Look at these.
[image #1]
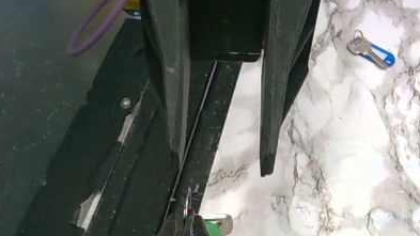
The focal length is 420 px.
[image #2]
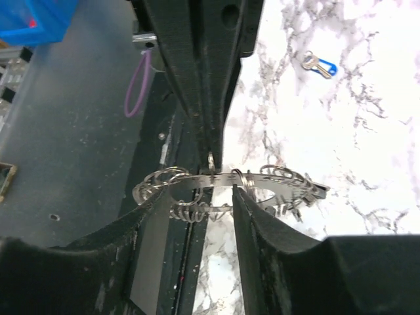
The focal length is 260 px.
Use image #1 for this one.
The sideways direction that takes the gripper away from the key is left.
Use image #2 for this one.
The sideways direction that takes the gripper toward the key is right.
